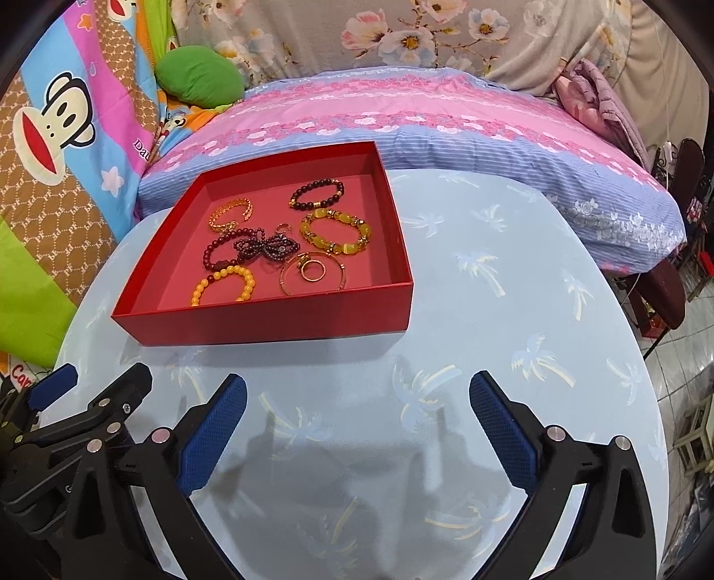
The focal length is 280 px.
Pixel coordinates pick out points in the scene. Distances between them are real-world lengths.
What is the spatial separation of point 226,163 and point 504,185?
41.1cm

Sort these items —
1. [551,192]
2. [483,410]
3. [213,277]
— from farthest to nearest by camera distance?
1. [551,192]
2. [213,277]
3. [483,410]

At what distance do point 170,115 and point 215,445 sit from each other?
0.891 meters

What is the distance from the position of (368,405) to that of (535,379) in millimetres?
116

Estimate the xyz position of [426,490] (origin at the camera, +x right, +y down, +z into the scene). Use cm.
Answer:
(3.8, 10.7, 12.5)

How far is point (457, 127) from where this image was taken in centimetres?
37.4

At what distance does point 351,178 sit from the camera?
32.8 cm

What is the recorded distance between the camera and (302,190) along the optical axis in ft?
1.034

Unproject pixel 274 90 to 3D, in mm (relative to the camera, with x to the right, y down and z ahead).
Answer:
(-292, -728, 724)

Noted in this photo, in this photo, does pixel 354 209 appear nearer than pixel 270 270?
No

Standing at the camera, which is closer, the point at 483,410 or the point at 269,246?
the point at 483,410

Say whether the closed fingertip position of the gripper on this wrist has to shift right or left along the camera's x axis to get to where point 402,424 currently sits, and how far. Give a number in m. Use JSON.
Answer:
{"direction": "right", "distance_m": 0.025}

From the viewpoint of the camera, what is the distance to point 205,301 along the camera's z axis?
0.733 feet

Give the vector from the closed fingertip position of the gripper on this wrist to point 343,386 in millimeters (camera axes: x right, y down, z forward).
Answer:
(-11, 18, 41)

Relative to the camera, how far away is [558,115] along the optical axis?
581mm

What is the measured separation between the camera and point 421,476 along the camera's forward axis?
0.131m

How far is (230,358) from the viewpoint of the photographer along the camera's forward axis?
18.7 centimetres

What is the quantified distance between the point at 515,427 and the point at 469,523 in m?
0.100

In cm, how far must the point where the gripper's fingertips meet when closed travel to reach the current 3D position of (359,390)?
4.3

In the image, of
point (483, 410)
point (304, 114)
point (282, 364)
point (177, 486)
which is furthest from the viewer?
point (304, 114)

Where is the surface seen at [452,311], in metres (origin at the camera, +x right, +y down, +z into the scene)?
(0.070, 0.008, 0.197)

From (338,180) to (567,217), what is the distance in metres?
0.383

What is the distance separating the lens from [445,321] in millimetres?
192

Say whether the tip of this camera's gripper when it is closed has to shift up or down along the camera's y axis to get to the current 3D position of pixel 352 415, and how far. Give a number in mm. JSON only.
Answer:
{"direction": "down", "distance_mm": 33}

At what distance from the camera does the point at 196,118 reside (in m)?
0.549

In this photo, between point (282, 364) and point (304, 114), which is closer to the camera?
point (282, 364)
